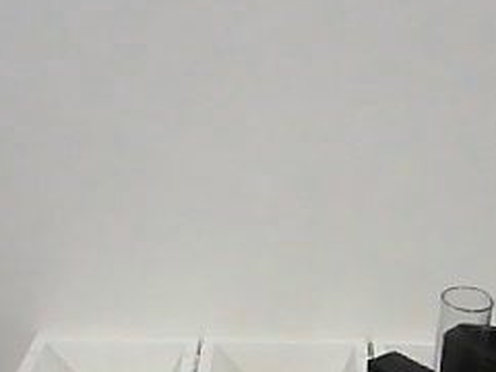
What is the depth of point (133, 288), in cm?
93.8
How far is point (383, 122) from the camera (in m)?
0.87
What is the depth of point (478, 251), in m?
0.92
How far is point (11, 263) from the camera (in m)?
0.93
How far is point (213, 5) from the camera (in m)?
0.83
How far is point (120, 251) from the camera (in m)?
0.92
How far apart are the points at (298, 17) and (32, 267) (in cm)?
32.6
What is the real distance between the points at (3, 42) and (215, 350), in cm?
32.6
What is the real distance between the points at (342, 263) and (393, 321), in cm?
7.5
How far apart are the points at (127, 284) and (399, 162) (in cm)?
27.1
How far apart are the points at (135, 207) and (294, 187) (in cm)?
14.3
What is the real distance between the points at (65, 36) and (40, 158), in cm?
10.6
